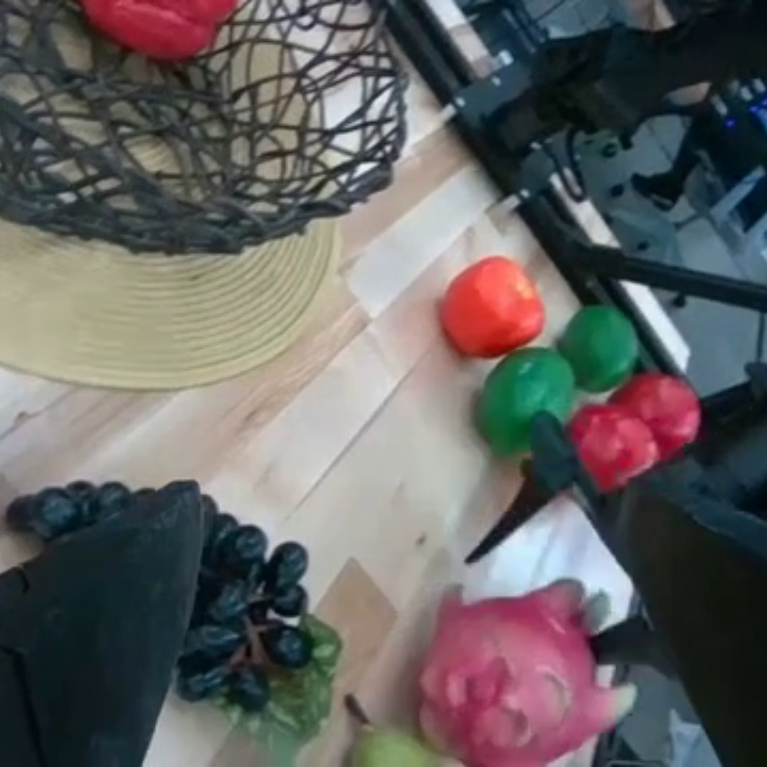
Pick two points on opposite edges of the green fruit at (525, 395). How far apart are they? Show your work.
True size ≈ 8.1 cm
Endpoints: (482, 434), (565, 361)
Size in pixels = √((565 - 482)² + (434 - 361)²) = 111 px
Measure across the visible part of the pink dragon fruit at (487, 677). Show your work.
True size ≈ 9.0 cm
Endpoints: (419, 683), (594, 670)
Size in pixels = √((594 - 419)² + (683 - 670)²) = 175 px
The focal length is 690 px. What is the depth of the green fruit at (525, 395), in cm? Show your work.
Distance = focal length · true size / size in pixels = 690 · 8.1 / 111 = 50.4 cm
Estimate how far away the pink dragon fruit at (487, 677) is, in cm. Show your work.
Distance = focal length · true size / size in pixels = 690 · 9.0 / 175 = 35.5 cm
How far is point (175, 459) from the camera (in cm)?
34.7
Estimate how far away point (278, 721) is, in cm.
30.4
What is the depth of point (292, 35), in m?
0.458
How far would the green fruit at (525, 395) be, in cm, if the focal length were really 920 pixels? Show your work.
Distance = focal length · true size / size in pixels = 920 · 8.1 / 111 = 67.1 cm
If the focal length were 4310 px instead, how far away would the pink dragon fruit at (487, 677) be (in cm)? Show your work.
Distance = focal length · true size / size in pixels = 4310 · 9.0 / 175 = 221.7 cm
